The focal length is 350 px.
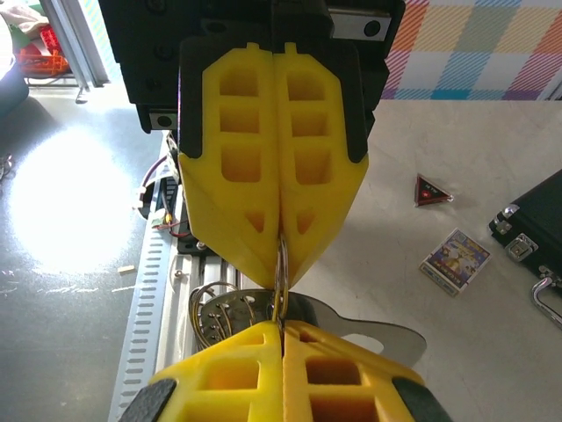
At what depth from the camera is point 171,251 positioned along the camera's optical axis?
0.475 m

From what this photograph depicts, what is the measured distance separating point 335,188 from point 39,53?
34.40 inches

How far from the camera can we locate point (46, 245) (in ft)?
1.541

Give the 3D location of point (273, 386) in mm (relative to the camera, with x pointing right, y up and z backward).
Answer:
(-1, -31, -61)

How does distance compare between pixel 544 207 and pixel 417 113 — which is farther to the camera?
pixel 417 113

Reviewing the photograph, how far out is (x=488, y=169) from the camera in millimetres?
606

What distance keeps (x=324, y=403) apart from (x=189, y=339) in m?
0.384

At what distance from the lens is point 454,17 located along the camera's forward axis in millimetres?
644

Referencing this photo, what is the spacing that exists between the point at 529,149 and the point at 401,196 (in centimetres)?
30.1

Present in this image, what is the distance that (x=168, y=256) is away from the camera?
471 mm

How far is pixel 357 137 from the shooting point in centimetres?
9.3

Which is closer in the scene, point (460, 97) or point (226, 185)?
point (226, 185)

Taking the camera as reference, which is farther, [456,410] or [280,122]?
[456,410]

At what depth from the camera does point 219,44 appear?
0.098m

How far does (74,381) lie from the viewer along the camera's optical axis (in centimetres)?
37.4

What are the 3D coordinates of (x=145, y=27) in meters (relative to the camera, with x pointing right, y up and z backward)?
(-0.041, 0.058, -0.108)

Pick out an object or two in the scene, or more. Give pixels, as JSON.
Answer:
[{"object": "key", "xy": [378, 332]}, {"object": "keyring", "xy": [196, 317]}]

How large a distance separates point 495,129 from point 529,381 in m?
0.475
